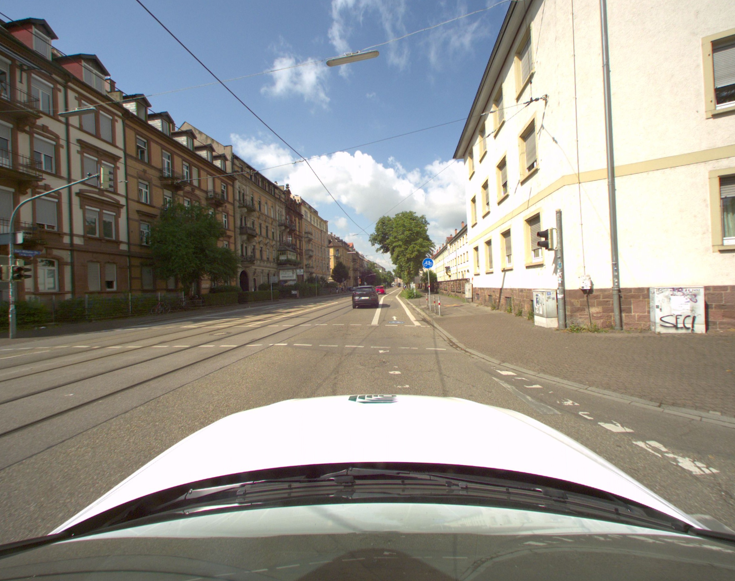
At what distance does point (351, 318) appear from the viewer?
13480 mm

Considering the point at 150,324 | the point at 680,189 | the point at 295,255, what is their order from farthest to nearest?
1. the point at 295,255
2. the point at 150,324
3. the point at 680,189

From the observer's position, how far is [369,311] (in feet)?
57.2

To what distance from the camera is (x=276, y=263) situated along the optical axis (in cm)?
4965

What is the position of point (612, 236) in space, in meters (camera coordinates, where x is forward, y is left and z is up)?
(7.26, -6.10, 1.34)

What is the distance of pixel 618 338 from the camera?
21.3 feet

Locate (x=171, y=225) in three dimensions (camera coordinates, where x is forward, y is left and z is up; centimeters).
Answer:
(2347, 1575, 514)

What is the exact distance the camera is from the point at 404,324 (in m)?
11.4

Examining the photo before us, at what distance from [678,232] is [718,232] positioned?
71 cm

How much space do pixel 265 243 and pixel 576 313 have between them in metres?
44.8

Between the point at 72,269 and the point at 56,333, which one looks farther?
the point at 72,269

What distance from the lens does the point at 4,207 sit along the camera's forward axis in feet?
53.1

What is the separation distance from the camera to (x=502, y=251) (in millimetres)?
13166

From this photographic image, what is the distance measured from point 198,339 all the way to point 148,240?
1740 centimetres

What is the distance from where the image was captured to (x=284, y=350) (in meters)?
7.14

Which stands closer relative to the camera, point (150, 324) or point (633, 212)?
point (633, 212)

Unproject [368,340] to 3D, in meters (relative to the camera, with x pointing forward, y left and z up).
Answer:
(8.15, -0.02, -1.37)

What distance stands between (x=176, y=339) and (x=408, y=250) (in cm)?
2919

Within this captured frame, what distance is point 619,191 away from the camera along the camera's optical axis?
7.32 m

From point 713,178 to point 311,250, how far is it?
2452 inches

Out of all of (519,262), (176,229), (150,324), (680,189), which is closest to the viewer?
(680,189)

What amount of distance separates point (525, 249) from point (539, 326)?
3262 mm

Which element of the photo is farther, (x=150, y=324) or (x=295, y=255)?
(x=295, y=255)
